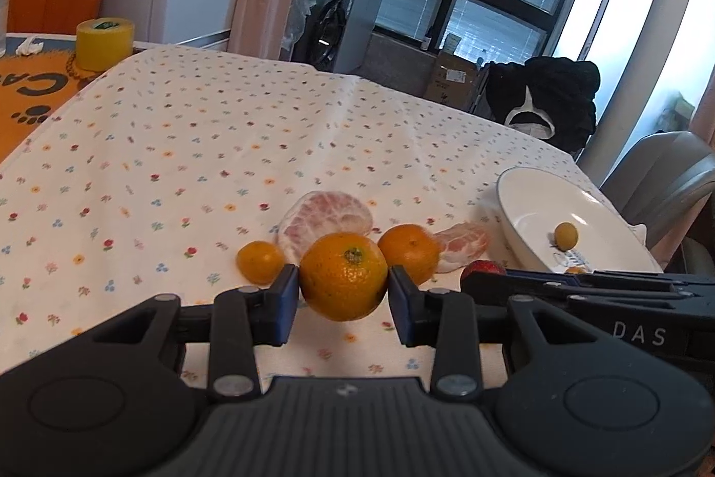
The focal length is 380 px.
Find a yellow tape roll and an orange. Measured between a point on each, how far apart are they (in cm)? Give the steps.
Yellow tape roll: pixel (106, 38), depth ≈ 36.5 cm
Orange: pixel (342, 267), depth ≈ 14.1 cm
Gap across the image ≈ 35.0 cm
Depth gap = 36.5 - 14.1 = 22.4 cm
Straight-line distance = √(gap across the image² + depth gap²) = √(35.0² + 22.4²) = 41.6 cm
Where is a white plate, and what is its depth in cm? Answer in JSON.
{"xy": [538, 200], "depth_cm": 37.0}
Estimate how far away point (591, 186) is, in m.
0.517
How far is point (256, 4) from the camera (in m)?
1.122
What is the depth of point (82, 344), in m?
0.061
